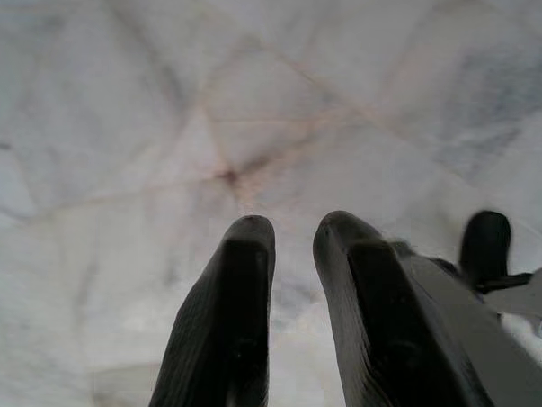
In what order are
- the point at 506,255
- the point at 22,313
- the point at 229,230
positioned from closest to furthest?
the point at 229,230 → the point at 506,255 → the point at 22,313

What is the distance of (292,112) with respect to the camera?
622 millimetres

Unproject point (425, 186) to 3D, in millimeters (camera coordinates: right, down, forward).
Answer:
(255, -27, 605)

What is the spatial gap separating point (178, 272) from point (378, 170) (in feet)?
1.293

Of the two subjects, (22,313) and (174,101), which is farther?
(22,313)

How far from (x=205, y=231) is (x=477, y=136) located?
48.2cm

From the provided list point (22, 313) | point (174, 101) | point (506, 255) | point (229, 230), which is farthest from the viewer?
point (22, 313)

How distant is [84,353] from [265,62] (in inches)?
25.21

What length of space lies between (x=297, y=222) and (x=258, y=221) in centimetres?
54.4

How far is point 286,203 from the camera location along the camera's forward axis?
63.3 centimetres

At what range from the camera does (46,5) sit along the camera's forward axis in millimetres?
806

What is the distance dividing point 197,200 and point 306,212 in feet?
0.640

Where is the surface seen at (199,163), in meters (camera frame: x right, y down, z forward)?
(-0.126, -0.071, 0.650)

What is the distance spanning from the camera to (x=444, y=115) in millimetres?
592

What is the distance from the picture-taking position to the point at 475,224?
1.945 feet

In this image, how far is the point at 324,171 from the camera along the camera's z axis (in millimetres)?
621

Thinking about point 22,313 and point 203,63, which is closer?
point 203,63

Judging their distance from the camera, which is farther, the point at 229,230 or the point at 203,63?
the point at 203,63

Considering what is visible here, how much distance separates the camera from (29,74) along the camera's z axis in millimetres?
794

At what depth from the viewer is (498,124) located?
58.5 centimetres

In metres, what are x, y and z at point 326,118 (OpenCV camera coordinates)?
(0.093, -0.142, 0.615)

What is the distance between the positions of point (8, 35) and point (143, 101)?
443 mm

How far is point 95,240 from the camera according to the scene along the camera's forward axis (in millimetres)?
686
